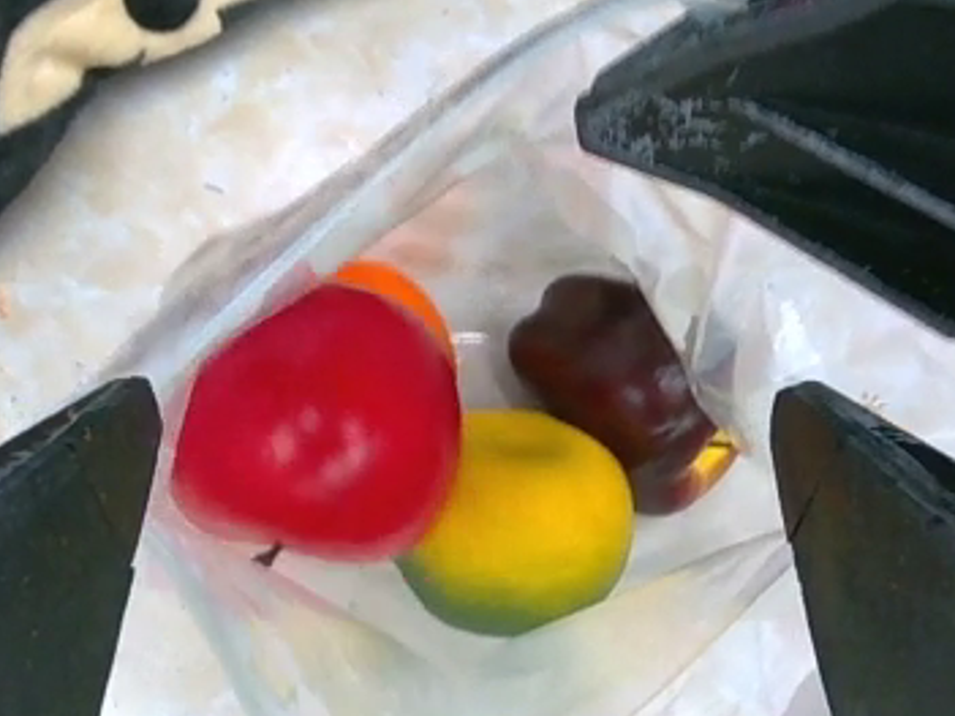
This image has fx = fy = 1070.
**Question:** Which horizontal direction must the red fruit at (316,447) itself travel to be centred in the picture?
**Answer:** Right.

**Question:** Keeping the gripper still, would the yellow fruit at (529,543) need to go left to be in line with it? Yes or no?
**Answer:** Yes.

